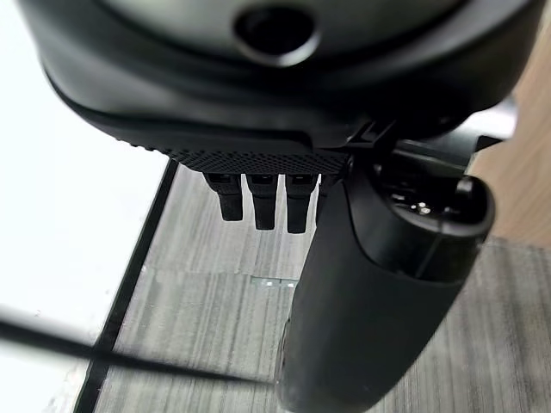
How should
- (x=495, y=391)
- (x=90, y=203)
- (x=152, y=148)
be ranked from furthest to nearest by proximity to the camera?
(x=90, y=203) > (x=495, y=391) > (x=152, y=148)

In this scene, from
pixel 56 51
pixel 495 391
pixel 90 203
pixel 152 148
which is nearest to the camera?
pixel 56 51

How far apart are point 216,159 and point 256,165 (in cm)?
1.2

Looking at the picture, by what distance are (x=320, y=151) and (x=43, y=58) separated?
0.061 m

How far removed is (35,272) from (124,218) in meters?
0.187

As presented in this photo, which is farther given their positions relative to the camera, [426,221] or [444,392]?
[444,392]

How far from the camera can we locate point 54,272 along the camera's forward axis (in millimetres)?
448

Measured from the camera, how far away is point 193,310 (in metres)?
0.544

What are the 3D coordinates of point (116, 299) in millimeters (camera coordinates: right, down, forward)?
(-367, 180, 557)

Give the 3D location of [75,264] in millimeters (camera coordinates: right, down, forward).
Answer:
(-395, 91, 481)

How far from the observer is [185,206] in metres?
0.653

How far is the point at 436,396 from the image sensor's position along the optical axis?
1.252 ft

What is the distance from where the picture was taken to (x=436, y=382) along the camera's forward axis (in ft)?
1.274

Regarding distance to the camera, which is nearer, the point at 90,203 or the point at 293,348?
the point at 293,348

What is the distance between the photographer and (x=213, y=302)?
0.542 meters

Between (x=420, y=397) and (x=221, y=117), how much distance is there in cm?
48.7

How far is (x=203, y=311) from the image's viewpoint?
0.538m

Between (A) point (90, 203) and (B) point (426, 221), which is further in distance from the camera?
(A) point (90, 203)

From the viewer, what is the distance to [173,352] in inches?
20.44

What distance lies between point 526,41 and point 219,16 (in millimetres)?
55

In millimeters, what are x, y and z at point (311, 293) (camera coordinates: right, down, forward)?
(6, 22, 73)

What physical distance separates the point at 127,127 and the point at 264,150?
32 mm

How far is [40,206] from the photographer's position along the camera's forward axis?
425mm
